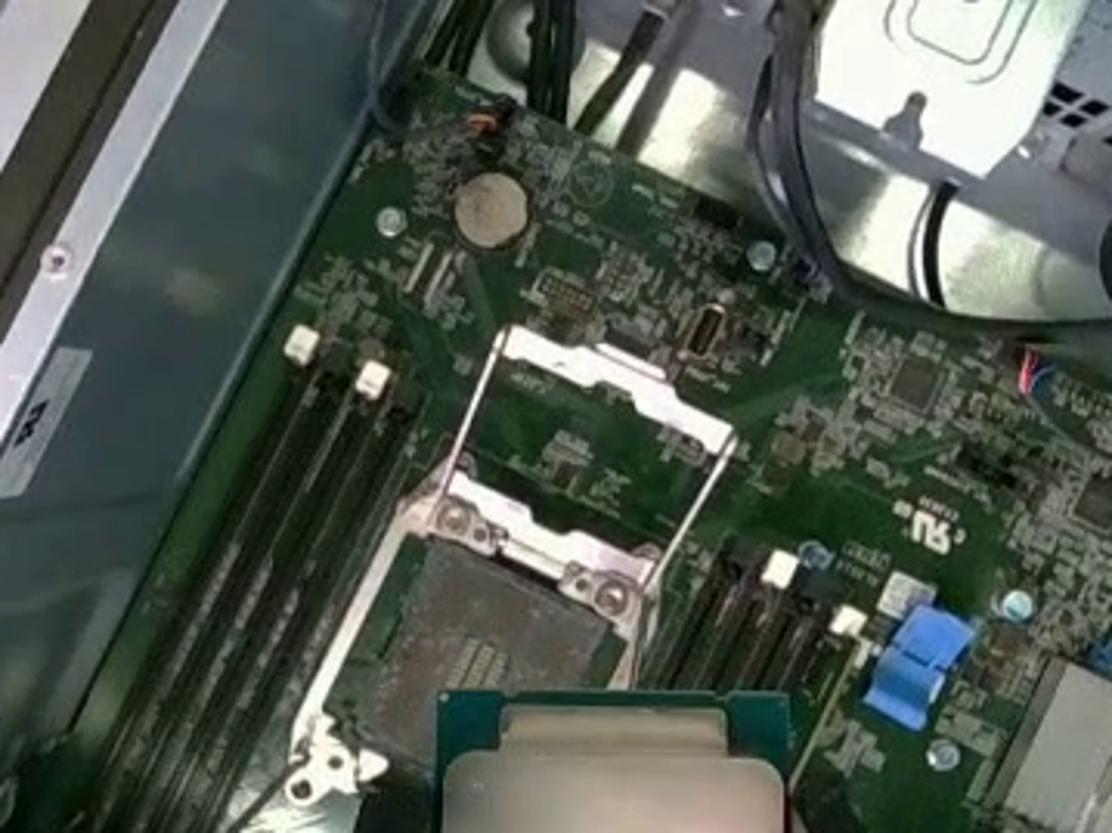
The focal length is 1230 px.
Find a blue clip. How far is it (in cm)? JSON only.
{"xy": [933, 639], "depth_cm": 31.9}
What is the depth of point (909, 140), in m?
0.25
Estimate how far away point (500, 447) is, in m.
0.33
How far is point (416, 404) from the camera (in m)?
0.33
